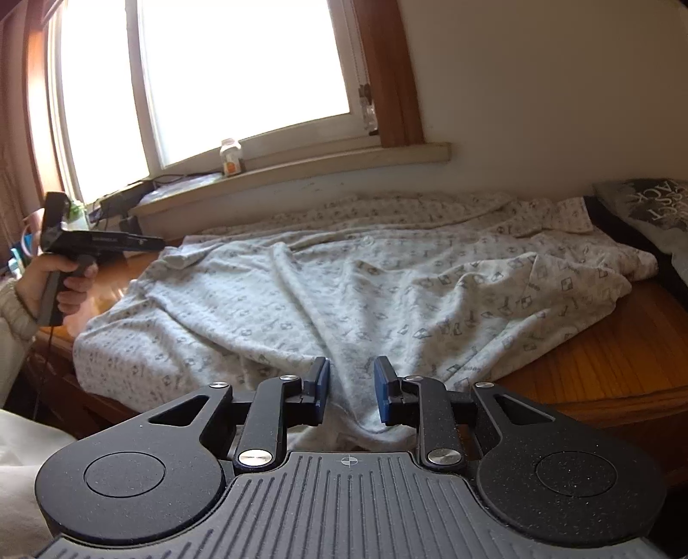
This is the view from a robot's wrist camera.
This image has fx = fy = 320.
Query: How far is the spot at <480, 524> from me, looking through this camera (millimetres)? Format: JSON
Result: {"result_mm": 38}
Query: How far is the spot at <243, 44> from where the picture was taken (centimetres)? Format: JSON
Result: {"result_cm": 54.4}
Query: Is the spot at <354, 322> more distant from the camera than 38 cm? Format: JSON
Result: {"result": false}
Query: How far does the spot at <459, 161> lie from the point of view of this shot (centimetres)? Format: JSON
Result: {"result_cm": 46.0}
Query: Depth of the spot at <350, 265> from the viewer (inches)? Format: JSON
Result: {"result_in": 13.5}
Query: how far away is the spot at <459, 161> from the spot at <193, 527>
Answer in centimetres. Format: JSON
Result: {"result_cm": 52.4}
